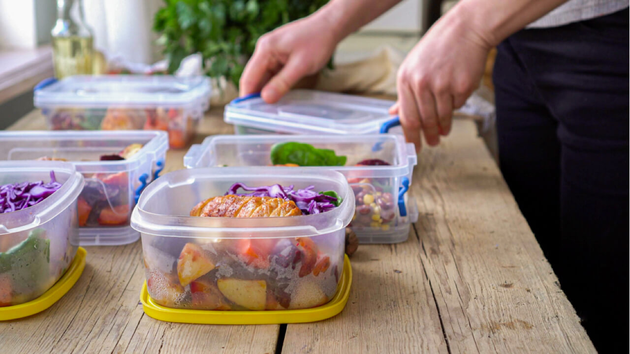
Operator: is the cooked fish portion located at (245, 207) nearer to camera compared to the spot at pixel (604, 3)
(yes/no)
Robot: yes
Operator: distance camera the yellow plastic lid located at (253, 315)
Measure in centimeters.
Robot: 65.9
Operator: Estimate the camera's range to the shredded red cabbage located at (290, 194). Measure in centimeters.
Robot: 71.6
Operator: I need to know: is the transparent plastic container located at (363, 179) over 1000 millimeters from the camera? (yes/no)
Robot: no
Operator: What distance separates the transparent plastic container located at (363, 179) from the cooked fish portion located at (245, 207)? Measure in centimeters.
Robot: 15.9
